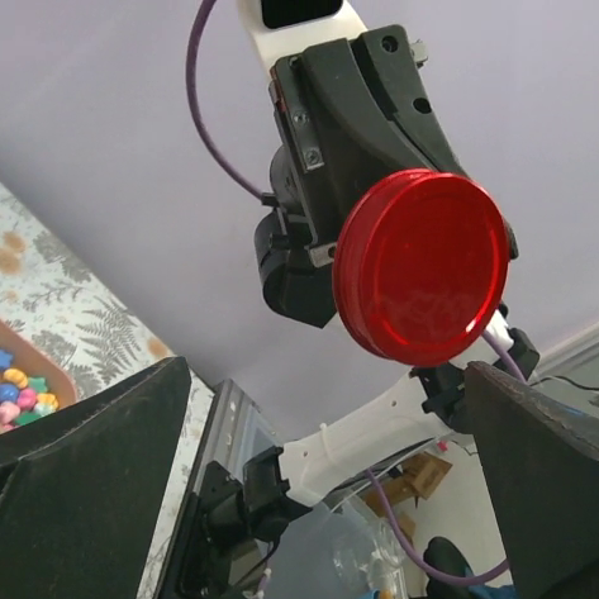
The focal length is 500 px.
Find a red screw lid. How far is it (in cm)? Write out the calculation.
Position in the image: (422, 246)
Opposite edges: (394, 359), (445, 173)
Apparent span = sqrt((445 - 394)^2 + (359 - 173)^2) = 193 px
Actual span: about 5.7 cm
Distance from the camera = focal length * actual span / apparent span = 500 * 5.7 / 193 = 14.8 cm
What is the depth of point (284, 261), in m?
0.326
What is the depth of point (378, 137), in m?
0.200
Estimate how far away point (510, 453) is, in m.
0.109
